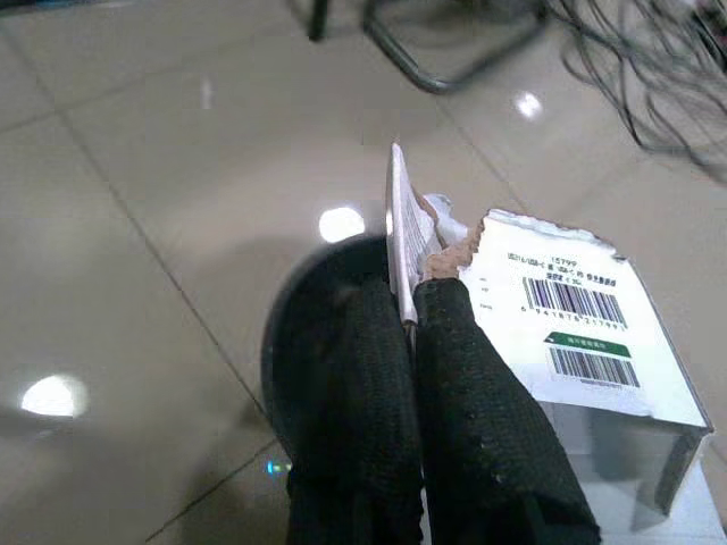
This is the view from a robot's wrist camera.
**Looking at this photo, would you say the spot at column 575, row 343 is nearer to the camera than the spot at column 167, row 497?**
Yes

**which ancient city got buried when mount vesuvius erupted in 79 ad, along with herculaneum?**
pompeii

**For my depth test, please say which of the torn cardboard box @ column 568, row 329 and the spot at column 631, row 134 is the farther object.**
The spot at column 631, row 134

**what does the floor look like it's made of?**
it looks like it's made of shiny, polished tiles.

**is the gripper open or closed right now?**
it's closed, with its fingers pinched around a thin piece.

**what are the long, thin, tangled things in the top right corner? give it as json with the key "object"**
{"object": "cables"}

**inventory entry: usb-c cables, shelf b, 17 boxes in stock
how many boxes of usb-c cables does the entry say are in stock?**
it says there are 17 boxes in stock.

**How far does the spot at column 147, row 355 sit from the torn cardboard box @ column 568, row 329?**
Approx. 0.542 m

